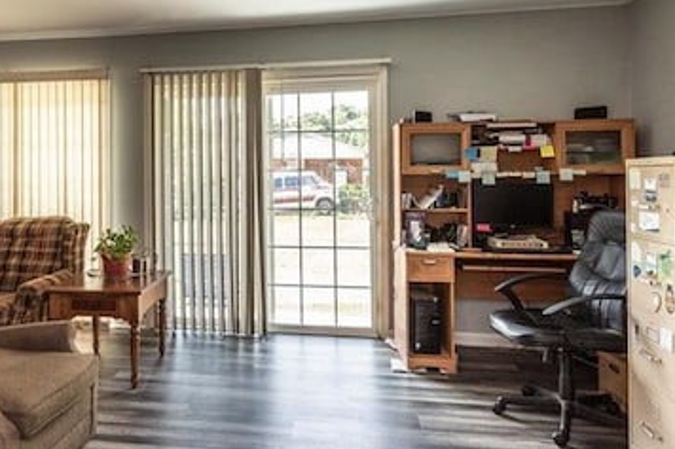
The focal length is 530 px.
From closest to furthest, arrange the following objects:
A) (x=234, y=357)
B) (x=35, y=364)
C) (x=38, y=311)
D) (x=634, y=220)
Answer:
(x=35, y=364)
(x=634, y=220)
(x=38, y=311)
(x=234, y=357)

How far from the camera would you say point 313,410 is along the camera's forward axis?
312 centimetres

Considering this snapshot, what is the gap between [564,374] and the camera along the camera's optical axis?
3108 mm

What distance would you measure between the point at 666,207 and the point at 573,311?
1240 millimetres

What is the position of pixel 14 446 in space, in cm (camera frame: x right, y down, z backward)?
(-122, 84, -190)

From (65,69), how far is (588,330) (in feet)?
13.6

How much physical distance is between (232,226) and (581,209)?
251cm

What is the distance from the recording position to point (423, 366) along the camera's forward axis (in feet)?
12.5

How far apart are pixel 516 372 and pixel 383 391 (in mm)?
1027

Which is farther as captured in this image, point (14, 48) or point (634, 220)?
point (14, 48)

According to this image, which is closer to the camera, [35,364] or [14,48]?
[35,364]

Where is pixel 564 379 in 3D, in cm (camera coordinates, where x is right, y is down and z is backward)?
(112, 78, -310)

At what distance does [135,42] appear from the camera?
163 inches

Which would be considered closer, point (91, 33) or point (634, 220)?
point (634, 220)

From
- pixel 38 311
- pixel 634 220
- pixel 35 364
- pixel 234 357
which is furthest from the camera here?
pixel 234 357

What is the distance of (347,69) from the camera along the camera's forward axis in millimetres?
4206

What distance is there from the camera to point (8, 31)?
3860 mm

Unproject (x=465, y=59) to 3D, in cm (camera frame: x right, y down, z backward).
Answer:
(95, -128, -422)

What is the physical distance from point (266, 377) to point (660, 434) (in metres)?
2.01

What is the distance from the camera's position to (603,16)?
4.17m

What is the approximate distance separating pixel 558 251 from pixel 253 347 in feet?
7.42

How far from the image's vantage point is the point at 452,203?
4113 millimetres

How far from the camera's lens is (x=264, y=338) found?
433 centimetres
